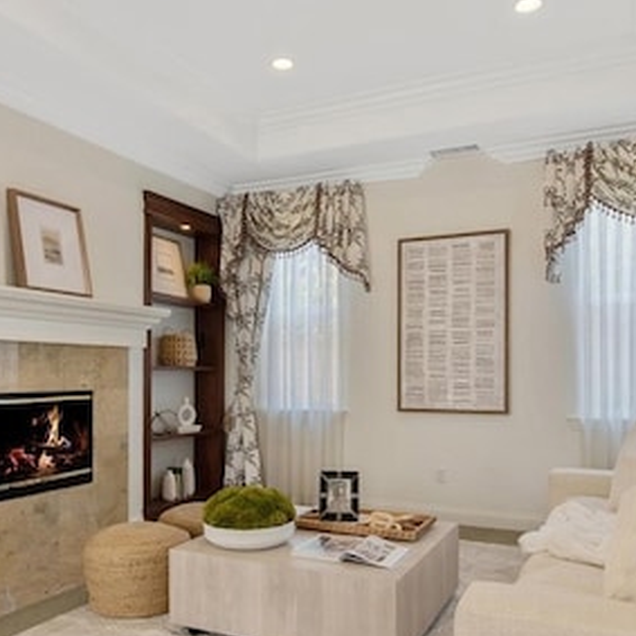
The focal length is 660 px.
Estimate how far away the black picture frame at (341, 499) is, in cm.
316.2
